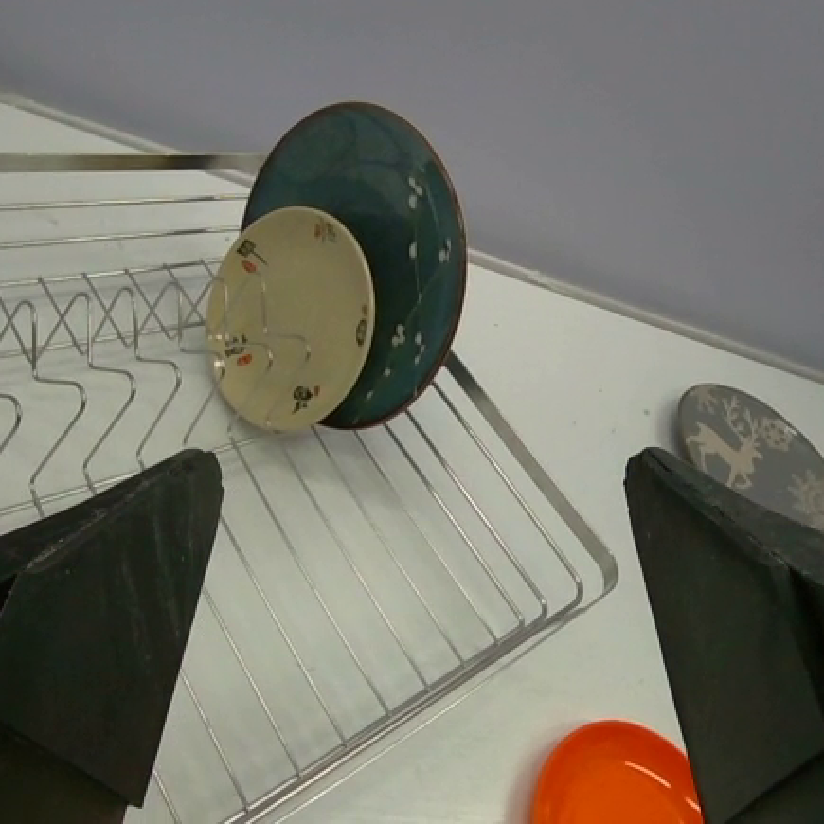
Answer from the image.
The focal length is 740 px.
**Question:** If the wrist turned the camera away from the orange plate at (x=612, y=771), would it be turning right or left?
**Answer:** left

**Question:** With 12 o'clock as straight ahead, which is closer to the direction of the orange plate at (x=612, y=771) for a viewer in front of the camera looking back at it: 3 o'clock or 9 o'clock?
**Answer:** 9 o'clock

